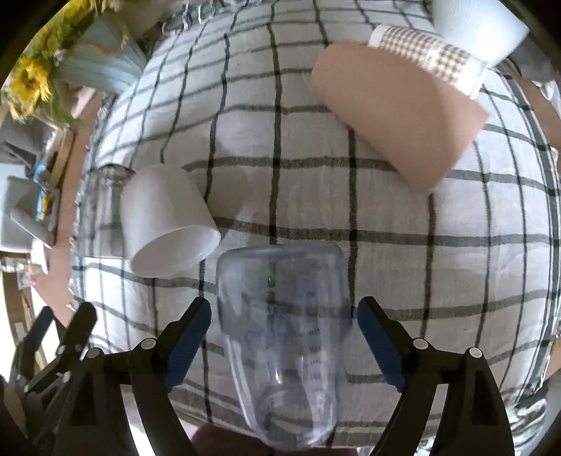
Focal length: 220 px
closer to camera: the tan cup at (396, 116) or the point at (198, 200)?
tan cup at (396, 116)
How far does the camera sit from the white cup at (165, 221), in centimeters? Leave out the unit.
10.9
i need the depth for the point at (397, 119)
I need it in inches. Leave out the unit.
3.5
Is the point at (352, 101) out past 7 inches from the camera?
No.
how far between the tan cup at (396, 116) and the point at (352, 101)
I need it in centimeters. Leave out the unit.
3.2
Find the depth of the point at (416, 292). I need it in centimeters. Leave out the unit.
12.8
